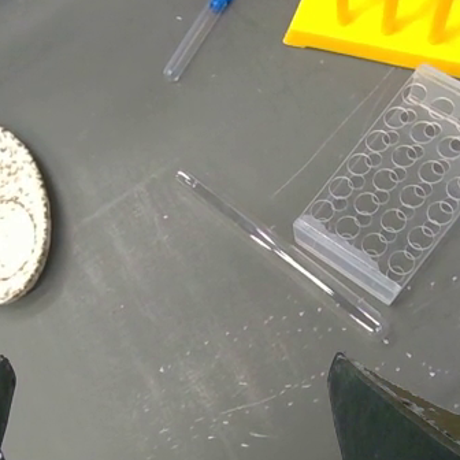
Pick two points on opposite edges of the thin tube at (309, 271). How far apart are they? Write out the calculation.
Physical size ≈ 17.8 cm
Opposite edges: (191, 175), (387, 335)
Apparent size = √((387 - 191)² + (335 - 175)²) = 253 px
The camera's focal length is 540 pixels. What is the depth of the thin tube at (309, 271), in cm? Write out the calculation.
Depth = focal length · physical size / apparent size = 540 · 17.8 / 253 = 38.0 cm
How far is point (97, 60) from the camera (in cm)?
44.0
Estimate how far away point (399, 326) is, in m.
0.341
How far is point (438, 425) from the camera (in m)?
0.096
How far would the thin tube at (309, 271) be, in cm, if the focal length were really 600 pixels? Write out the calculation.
Depth = focal length · physical size / apparent size = 600 · 17.8 / 253 = 42.2 cm
